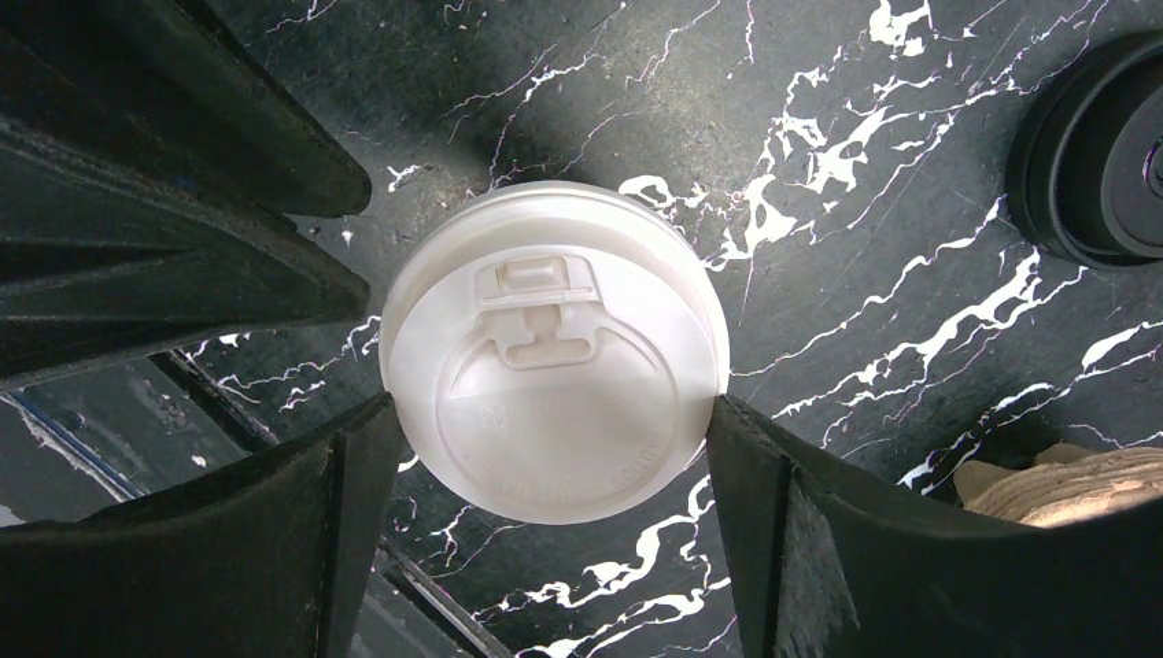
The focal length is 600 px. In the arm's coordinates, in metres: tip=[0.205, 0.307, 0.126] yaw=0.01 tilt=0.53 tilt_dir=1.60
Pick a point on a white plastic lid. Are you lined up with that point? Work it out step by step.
White plastic lid: pixel (554, 328)
Where the gripper would land: (551, 405)
Error right in the image ≈ 0.001 m
Error up in the image ≈ 0.024 m
Image right, in the arm's axes = (cos(yaw), sin(yaw)) = (cos(0.01), sin(0.01)) = (1.000, 0.010)
Image up, in the arm's axes = (-sin(yaw), cos(yaw)) = (-0.010, 1.000)
Move = error right × image right + error up × image up = 0.001 × (1.000, 0.010) + 0.024 × (-0.010, 1.000) = (0.001, 0.024) m
Goal = tip + move = (0.205, 0.307) + (0.001, 0.024) = (0.206, 0.331) m
Distance to move = √(0.001² + 0.024²) = 0.024 m
Lined up (within 0.02 m)? 0.024 ≥ 0.02, so no
